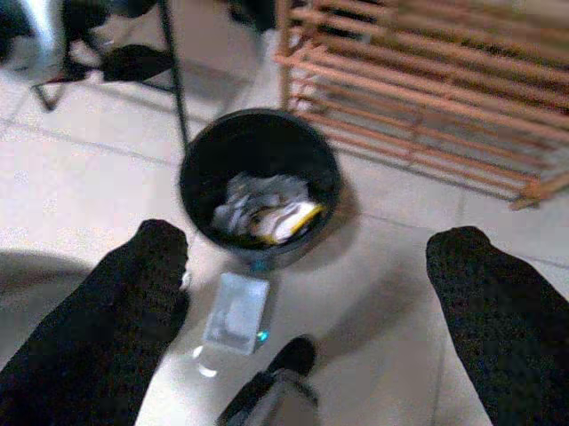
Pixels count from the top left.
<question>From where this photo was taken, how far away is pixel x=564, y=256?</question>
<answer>72.9 cm.</answer>
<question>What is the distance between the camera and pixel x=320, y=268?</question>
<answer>75.2 cm.</answer>
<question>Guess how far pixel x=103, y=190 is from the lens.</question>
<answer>83.9 cm.</answer>
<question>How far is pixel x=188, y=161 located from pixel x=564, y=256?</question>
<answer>75.7 cm.</answer>
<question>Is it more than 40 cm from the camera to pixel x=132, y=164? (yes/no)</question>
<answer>Yes.</answer>
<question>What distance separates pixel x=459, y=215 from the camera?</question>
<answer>76.9 cm.</answer>
